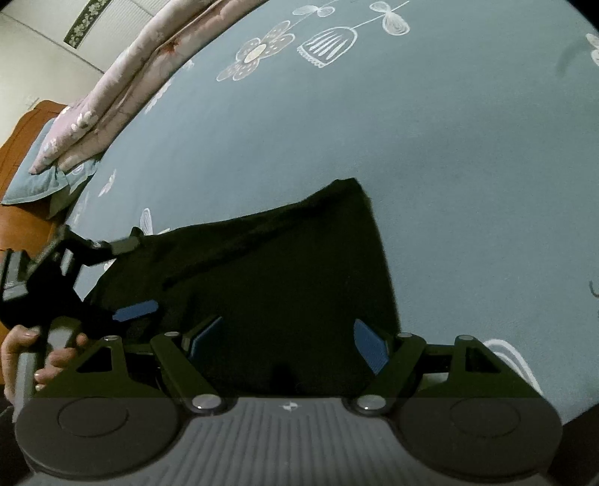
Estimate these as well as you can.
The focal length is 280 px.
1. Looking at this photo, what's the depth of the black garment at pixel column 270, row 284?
0.22 metres.
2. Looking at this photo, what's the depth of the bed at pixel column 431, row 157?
0.18 metres.
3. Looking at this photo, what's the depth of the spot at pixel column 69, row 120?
0.79 metres.
